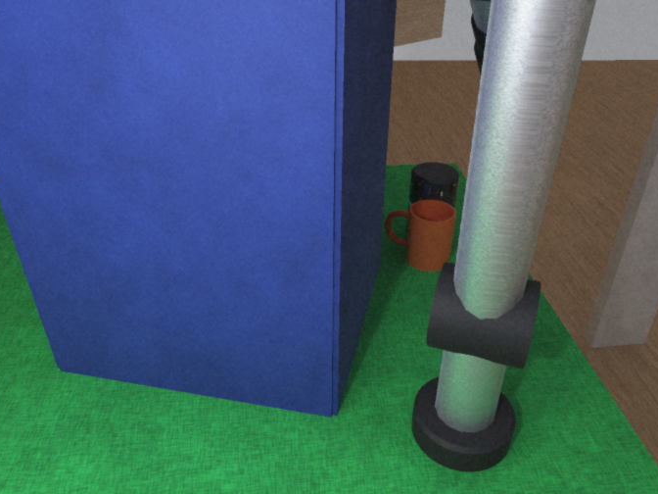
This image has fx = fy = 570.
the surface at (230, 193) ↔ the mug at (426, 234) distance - 385mm
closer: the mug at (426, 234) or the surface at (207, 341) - the surface at (207, 341)
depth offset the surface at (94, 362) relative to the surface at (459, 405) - 115mm
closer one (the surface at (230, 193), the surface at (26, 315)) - the surface at (230, 193)
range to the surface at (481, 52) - 599mm
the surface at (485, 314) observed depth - 462mm
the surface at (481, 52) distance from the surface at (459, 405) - 365mm
